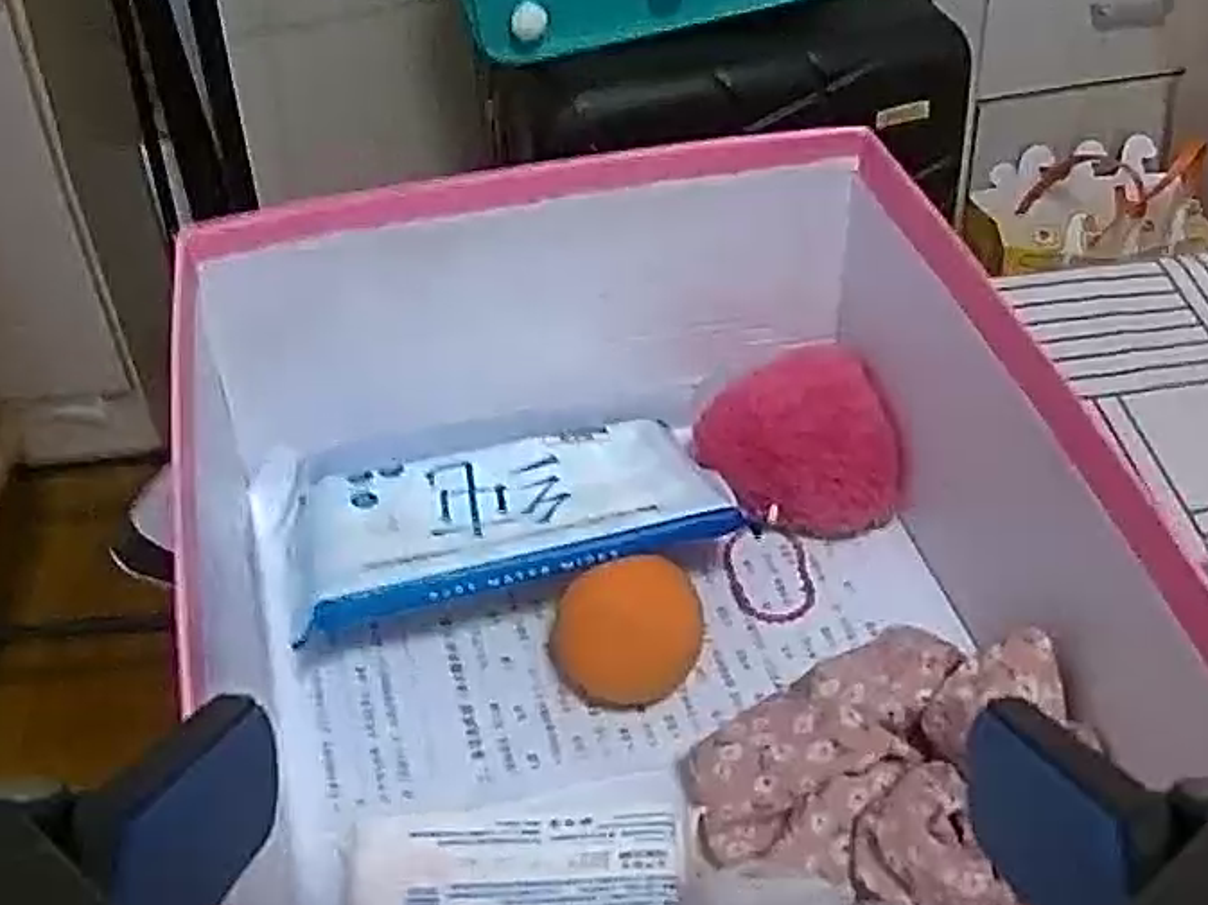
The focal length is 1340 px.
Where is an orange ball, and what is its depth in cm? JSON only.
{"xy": [623, 640], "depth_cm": 35.0}
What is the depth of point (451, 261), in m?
0.384
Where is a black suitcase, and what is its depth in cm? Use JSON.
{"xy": [873, 56], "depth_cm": 94.8}
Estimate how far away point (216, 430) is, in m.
0.359
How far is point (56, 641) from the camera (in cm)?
119.4
